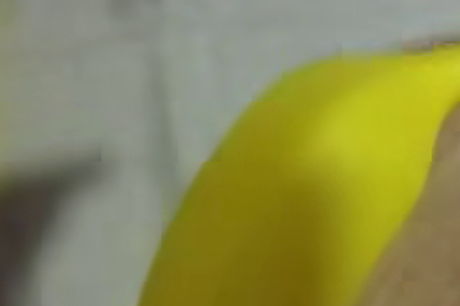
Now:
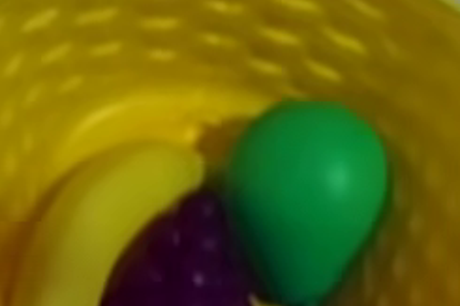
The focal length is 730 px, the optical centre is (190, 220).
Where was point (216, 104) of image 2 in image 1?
out of view
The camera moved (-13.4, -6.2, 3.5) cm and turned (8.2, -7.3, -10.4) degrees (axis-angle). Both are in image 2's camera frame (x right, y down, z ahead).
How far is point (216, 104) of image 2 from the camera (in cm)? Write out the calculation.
Match in image 1: out of view, so can't triangulate
Estimated depth ≈ 35.3 cm
